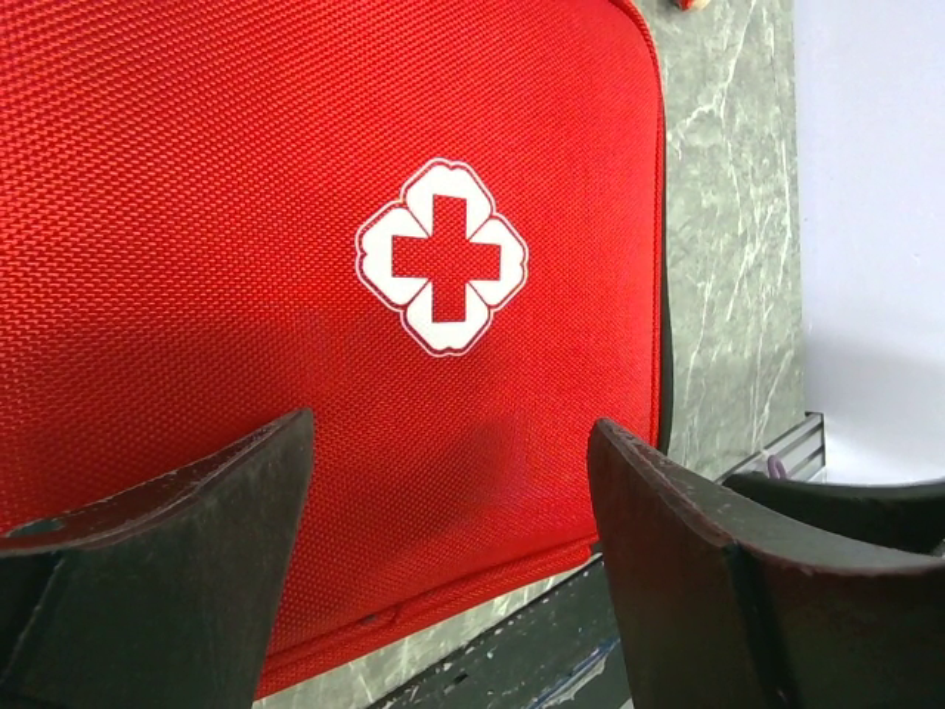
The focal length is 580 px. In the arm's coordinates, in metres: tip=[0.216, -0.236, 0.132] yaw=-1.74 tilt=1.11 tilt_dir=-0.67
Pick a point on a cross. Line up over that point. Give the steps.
Cross: pixel (448, 259)
Spot straight below the gripper: (391, 420)
Gap right in the image ≈ 0.018 m
Gap up in the image ≈ 0.049 m
Image right, in the arm's axes = (cos(yaw), sin(yaw)) = (cos(-1.74), sin(-1.74)) = (-0.168, -0.986)
Image up, in the arm's axes = (-sin(yaw), cos(yaw)) = (0.986, -0.168)
Move = gap right * image right + gap up * image up = 0.018 * (-0.168, -0.986) + 0.049 * (0.986, -0.168) = (0.045, -0.026) m
New position = tip + move = (0.216, -0.236) + (0.045, -0.026) = (0.261, -0.262) m
Distance to move = sqrt(0.045^2 + (-0.026)^2) = 0.052 m
Lined up before the move (within 0.02 m)? 0.052 >= 0.02, so no
